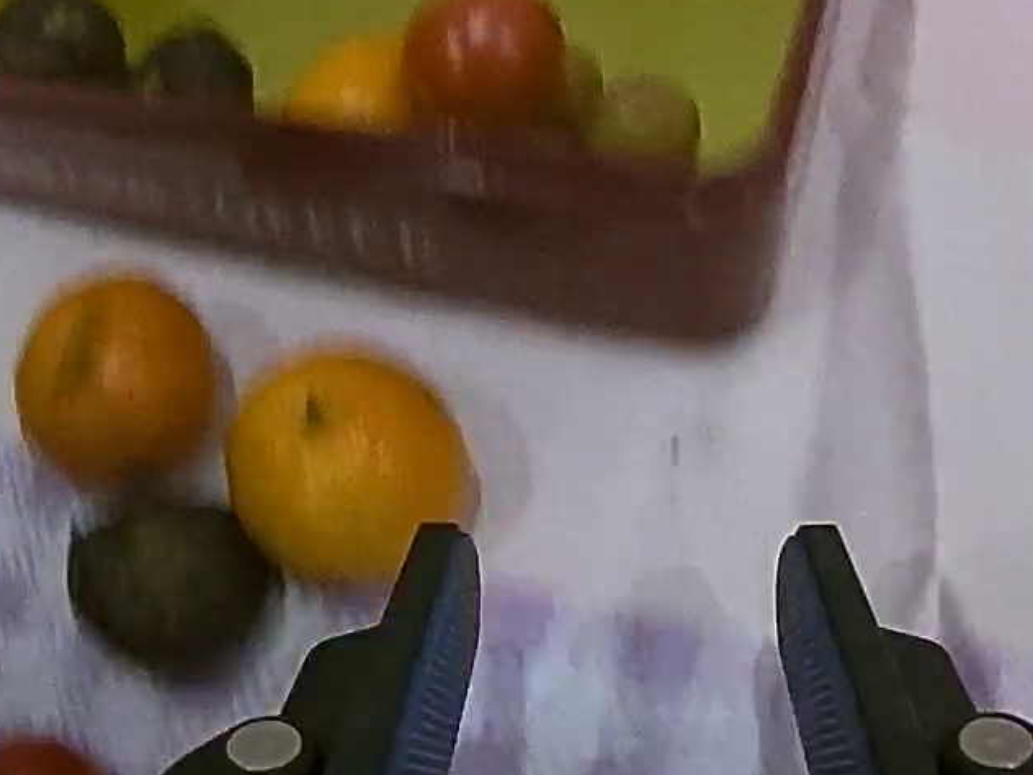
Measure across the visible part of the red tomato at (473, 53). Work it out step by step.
Actual span ≈ 3.1 cm
Edge pixels: (402, 53), (566, 53)
Span in pixels = 566 − 402 = 164 px
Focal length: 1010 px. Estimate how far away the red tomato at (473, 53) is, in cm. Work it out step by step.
Distance = focal length × actual span ÷ span in pixels = 1010 × 3.1 ÷ 164 = 19.1 cm
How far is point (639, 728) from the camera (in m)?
0.16
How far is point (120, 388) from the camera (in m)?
0.17
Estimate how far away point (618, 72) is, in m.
0.24
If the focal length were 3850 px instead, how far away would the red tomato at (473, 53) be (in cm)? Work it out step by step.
Distance = focal length × actual span ÷ span in pixels = 3850 × 3.1 ÷ 164 = 72.8 cm
